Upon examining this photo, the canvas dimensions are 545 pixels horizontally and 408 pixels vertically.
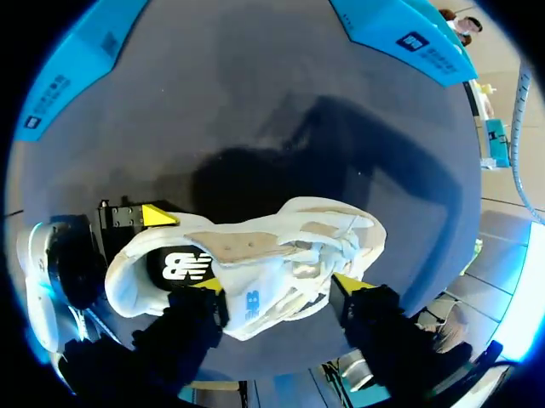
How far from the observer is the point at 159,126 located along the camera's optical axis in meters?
0.16

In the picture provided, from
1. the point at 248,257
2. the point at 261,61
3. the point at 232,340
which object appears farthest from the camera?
the point at 232,340

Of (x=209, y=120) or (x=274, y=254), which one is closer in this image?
(x=274, y=254)

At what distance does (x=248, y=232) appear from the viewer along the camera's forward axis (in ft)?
0.39

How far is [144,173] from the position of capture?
165 mm

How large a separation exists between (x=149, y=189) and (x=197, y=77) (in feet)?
0.49

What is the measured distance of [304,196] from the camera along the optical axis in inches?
8.43

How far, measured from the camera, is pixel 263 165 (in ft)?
0.65

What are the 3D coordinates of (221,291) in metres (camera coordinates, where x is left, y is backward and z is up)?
(0.035, -0.087, -0.046)

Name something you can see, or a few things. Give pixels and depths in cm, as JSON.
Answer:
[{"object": "insole", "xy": [183, 266], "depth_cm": 15.5}]

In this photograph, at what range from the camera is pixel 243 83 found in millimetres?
175

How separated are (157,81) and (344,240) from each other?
291 millimetres

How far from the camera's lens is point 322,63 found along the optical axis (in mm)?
190

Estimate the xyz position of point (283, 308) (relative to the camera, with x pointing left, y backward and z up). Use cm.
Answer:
(0.1, -12.4, -7.7)

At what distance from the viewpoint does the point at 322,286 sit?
0.14 meters

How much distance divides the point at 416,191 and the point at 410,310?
1.041 ft

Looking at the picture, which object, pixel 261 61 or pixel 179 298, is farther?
pixel 261 61

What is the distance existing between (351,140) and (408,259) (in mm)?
256
